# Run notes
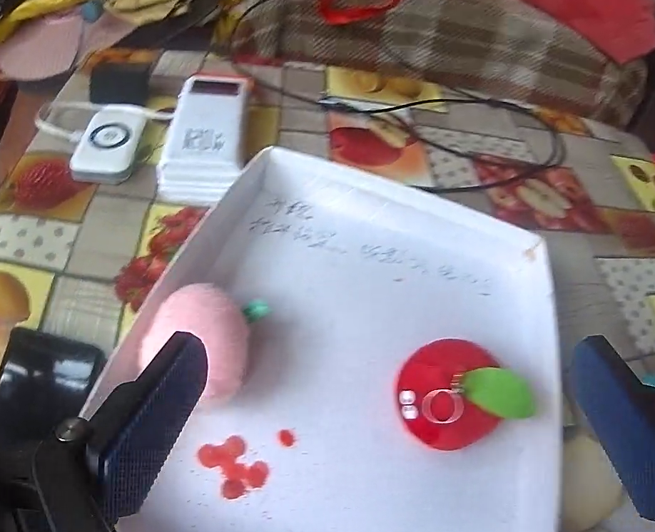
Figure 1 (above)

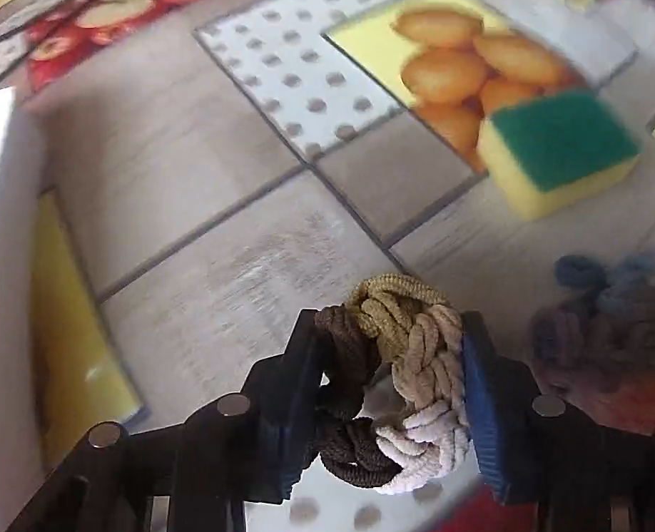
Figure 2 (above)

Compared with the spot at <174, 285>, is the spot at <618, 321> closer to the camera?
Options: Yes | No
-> Yes
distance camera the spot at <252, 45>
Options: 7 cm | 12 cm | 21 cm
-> 21 cm
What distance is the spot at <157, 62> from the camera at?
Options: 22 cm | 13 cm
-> 22 cm
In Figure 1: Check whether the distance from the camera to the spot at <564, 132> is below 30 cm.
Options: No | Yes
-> No
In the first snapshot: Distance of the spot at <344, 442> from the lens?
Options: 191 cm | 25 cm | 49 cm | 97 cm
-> 25 cm
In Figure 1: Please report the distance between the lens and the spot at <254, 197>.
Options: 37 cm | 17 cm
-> 37 cm
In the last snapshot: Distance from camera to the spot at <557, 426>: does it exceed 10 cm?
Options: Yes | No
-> No
